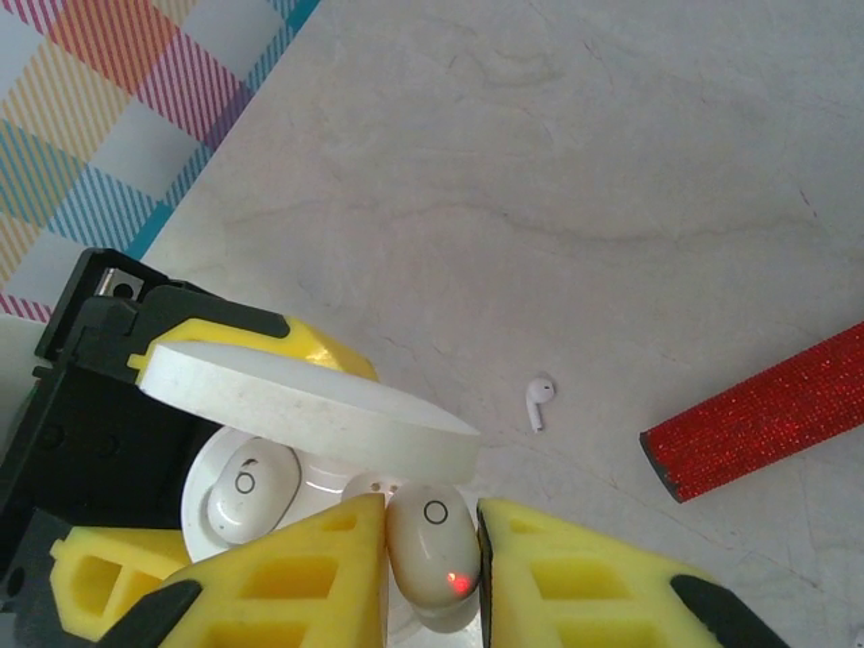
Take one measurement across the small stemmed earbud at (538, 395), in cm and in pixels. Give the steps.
Real span ≈ 2.9 cm
Edges: (530, 420), (546, 375)
Apparent span = √((546 - 530)² + (420 - 375)²) = 48 px
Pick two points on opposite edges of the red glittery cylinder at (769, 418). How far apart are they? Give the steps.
Real span ≈ 3.9 cm
Edges: (749, 378), (788, 455)
Apparent span = √((788 - 749)² + (455 - 378)²) = 86 px
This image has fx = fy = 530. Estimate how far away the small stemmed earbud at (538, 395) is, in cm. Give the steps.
Depth = focal length × real span / apparent span = 530 × 2.9 / 48 = 32.0 cm
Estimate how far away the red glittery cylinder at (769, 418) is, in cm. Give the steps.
Depth = focal length × real span / apparent span = 530 × 3.9 / 86 = 24.0 cm
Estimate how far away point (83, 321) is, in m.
0.136
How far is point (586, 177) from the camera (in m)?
0.363
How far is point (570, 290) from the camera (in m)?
0.346
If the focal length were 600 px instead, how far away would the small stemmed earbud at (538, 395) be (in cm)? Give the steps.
Depth = focal length × real span / apparent span = 600 × 2.9 / 48 = 36.2 cm
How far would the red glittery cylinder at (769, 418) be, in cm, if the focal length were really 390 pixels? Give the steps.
Depth = focal length × real span / apparent span = 390 × 3.9 / 86 = 17.7 cm
